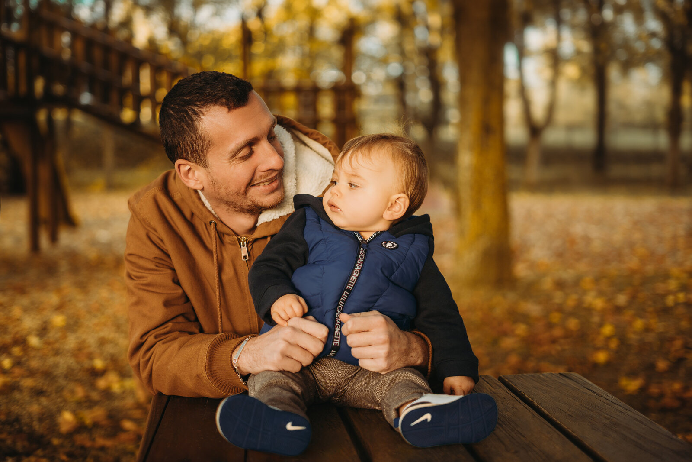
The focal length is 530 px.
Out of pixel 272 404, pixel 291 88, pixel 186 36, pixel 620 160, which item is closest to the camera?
pixel 272 404

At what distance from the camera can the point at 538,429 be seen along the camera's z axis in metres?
1.67

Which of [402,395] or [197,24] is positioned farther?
[197,24]

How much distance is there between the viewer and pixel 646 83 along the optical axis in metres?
35.5

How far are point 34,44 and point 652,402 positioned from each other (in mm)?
10063

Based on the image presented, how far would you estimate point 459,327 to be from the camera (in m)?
1.91

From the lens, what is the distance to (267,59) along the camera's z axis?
656 inches

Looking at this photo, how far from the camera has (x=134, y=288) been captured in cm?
217

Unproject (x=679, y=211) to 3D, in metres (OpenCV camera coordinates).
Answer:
(8.12, -0.46, 12.82)

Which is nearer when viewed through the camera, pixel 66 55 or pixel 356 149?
pixel 356 149

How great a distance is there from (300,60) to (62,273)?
15438 millimetres

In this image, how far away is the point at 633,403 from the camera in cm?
426

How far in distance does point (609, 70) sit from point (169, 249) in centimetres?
2812

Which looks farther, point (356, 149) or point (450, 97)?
point (450, 97)

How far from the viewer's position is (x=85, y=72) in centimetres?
907

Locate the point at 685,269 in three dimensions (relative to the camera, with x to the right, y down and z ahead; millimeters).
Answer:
(4859, 545, 7547)

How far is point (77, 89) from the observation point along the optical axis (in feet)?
30.2

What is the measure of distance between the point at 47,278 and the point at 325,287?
277 inches

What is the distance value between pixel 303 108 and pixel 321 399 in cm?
783

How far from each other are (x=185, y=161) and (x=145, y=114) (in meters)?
8.30

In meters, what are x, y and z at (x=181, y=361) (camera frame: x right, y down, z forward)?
(-0.60, 0.48, 1.92)

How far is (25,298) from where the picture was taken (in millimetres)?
6633

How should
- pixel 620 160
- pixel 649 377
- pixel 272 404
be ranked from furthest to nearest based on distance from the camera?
pixel 620 160, pixel 649 377, pixel 272 404
